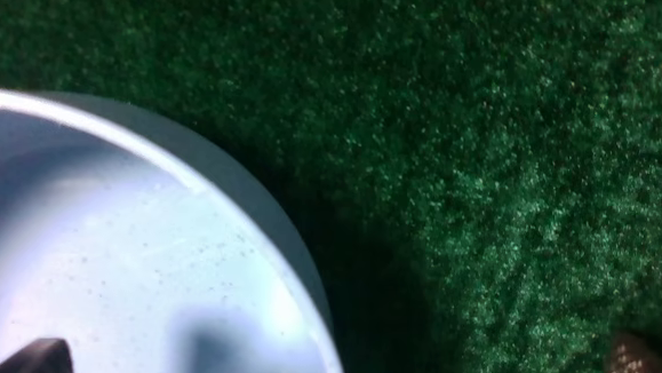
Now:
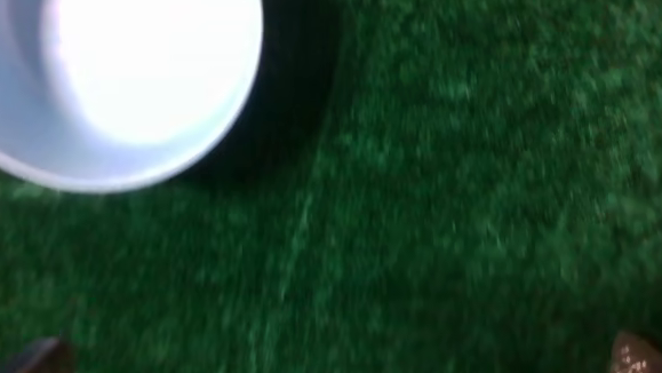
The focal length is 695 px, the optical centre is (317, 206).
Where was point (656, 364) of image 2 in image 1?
on the gripper
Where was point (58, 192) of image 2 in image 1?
out of view
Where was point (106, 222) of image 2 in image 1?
out of view
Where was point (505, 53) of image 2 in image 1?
out of view
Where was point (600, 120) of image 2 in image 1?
out of view
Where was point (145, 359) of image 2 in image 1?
out of view
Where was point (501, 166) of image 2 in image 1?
out of view
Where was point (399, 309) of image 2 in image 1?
out of view
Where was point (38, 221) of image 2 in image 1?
out of view
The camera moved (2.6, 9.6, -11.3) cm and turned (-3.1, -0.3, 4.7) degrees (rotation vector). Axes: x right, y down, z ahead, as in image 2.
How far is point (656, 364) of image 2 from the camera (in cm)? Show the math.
In image 1: it moves with the camera, so can't triangulate
Depth by eye ~ 9.8 cm
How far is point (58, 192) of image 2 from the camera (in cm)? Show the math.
In image 1: out of view, so can't triangulate
Depth by eye ~ 29.3 cm
